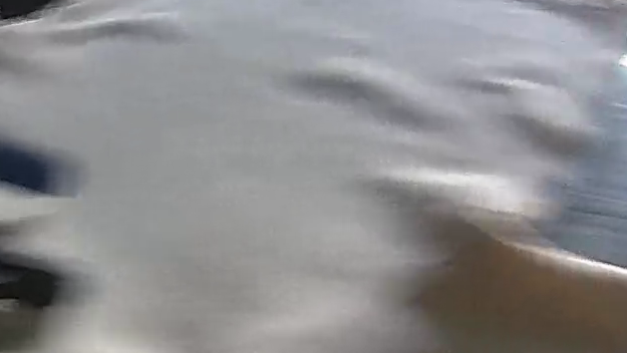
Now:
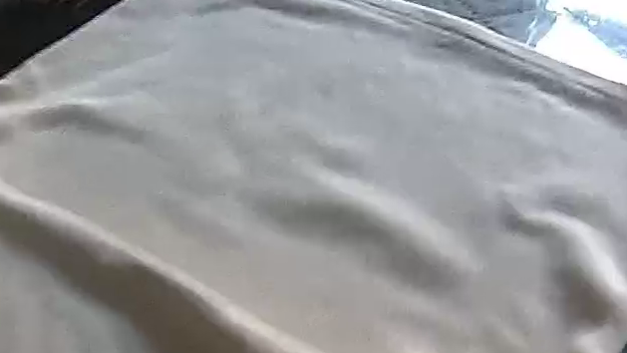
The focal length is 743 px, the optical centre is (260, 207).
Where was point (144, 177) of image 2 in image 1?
[186, 67]
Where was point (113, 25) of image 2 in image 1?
out of view
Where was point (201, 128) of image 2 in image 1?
[232, 32]
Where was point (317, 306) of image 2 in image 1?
[331, 145]
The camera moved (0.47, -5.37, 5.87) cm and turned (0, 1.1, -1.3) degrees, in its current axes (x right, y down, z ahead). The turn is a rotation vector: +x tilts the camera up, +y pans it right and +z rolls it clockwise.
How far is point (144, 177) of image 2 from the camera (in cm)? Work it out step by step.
Same point in image 1: (186, 67)
Lens distortion: small
Without the rotation = (186, 67) rotated by (0, -1.1, 1.3) degrees = (175, 65)
Disparity in y = 65 - 177 = -112 px
Pixels from centre = 65 - 207 = -142 px
Depth = (focal length * move down - pixels from centre * move ahead) / disparity = (743 * (-5.37) - (-142) * 5.87) / (-112) = (-3989.91 - (-833.54)) / (-112) = -3156.37 / (-112) = 28.2 cm
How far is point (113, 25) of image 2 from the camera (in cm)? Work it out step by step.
Same point in image 1: out of view, so can't triangulate
Estimated depth ≈ 35.9 cm
